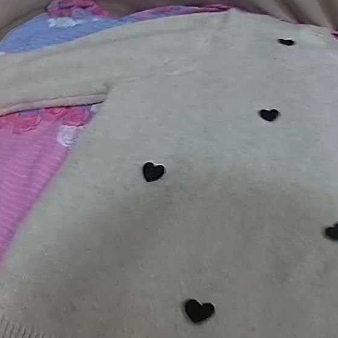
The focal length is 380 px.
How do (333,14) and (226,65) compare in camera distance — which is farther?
(333,14)

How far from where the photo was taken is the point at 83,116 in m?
0.392

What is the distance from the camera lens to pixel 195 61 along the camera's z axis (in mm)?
426

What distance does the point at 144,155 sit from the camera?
33.7cm

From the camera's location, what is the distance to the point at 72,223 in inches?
11.70

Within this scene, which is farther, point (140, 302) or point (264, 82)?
point (264, 82)

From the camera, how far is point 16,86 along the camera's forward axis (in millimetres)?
420

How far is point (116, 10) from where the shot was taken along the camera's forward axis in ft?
2.077

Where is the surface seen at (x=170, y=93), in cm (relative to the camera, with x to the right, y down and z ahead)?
(0.1, -8.0, 39.1)

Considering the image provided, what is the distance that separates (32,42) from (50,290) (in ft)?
1.350

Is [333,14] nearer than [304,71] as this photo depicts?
No

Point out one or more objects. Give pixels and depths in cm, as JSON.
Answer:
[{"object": "small cream sweater", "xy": [269, 215], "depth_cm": 28.7}]

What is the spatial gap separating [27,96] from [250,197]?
28.0cm

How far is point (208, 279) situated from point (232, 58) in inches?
10.85

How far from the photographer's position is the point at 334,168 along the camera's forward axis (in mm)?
315

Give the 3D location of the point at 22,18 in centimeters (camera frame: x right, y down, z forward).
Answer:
(-26.1, -27.8, 59.4)

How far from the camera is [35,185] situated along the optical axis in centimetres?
33.8

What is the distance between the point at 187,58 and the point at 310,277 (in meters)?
0.290
